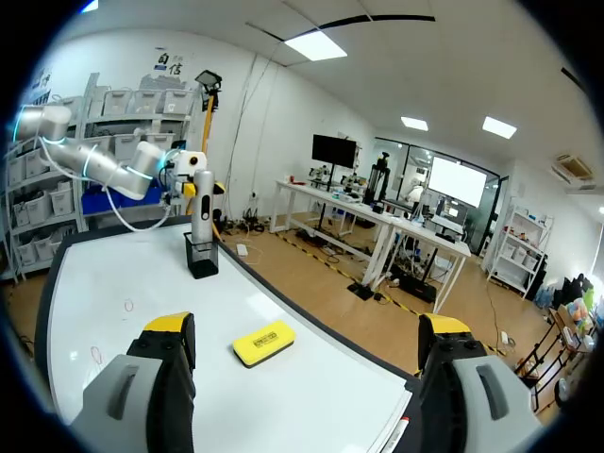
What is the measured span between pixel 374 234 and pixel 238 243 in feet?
8.436

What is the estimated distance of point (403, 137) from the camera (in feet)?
15.720

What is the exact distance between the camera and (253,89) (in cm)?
226.9

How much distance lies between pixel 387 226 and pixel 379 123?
4.326 meters

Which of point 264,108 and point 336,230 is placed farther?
point 336,230

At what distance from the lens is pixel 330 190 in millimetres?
2613

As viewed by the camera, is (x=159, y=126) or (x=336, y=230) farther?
(x=336, y=230)

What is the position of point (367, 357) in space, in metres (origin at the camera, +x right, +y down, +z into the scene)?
(0.118, 0.245, 0.317)

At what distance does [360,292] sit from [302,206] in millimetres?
2424

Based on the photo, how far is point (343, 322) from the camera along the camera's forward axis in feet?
4.714

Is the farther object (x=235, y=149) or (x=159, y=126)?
(x=235, y=149)

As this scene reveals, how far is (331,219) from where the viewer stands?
386.4 cm

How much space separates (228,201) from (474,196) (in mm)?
3055

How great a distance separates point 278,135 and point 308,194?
143.1cm

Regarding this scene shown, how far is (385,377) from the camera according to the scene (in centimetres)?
26.8

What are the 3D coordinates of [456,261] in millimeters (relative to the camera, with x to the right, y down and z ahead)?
(1559, 323, 1632)

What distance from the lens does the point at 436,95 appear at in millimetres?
2117

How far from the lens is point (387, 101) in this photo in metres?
3.104

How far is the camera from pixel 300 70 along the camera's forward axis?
100.94 inches

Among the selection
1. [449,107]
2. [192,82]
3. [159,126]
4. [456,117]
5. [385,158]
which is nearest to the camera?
[159,126]

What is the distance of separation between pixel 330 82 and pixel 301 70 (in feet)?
2.093

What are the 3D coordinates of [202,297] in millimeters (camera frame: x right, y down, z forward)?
(-231, 148, 379)

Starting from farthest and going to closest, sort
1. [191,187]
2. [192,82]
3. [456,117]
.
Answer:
1. [456,117]
2. [192,82]
3. [191,187]
